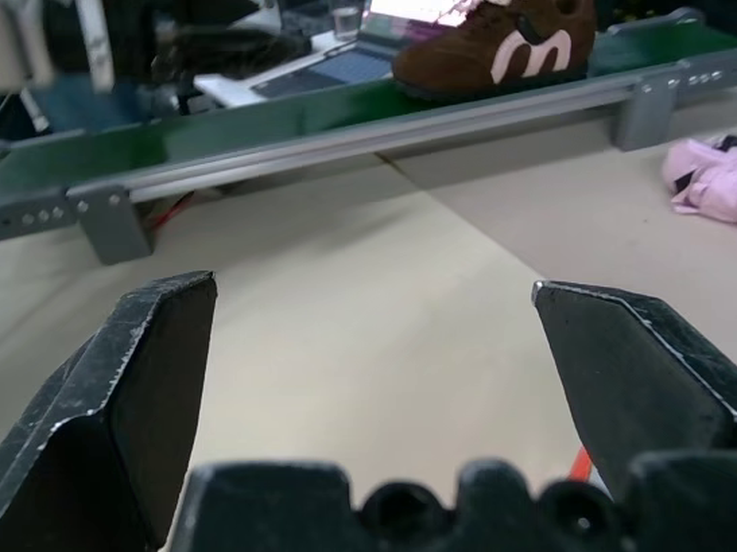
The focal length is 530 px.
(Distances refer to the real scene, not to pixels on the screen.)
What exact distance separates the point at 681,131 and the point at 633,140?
0.056m

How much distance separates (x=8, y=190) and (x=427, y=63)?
0.329 m

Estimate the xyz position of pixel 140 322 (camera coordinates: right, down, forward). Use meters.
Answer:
(-0.030, 0.006, 0.069)

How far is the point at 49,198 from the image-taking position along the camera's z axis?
0.364 metres

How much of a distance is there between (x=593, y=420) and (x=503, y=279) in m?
0.287

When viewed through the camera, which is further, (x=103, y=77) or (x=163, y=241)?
(x=163, y=241)

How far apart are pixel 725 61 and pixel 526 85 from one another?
0.164m

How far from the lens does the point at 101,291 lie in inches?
15.20

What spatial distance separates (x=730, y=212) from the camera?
1.250ft

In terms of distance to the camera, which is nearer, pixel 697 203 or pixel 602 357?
pixel 602 357

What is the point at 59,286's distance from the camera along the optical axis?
394 mm

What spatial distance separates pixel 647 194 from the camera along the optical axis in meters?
0.429

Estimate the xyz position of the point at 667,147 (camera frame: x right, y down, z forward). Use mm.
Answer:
(260, -112, 474)

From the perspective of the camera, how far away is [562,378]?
9.8cm

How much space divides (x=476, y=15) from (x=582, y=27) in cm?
8.6

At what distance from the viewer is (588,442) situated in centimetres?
8.8

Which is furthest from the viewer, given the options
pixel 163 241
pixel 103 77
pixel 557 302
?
pixel 163 241

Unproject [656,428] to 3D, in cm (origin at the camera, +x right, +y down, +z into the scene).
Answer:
(3.8, 2.0, 7.2)

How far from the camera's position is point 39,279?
0.401 metres

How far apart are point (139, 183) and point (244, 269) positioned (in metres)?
0.098

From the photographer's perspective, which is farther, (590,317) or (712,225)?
(712,225)

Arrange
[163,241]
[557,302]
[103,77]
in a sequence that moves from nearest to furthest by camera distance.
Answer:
[557,302], [103,77], [163,241]

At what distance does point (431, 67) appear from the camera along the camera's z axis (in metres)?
0.410
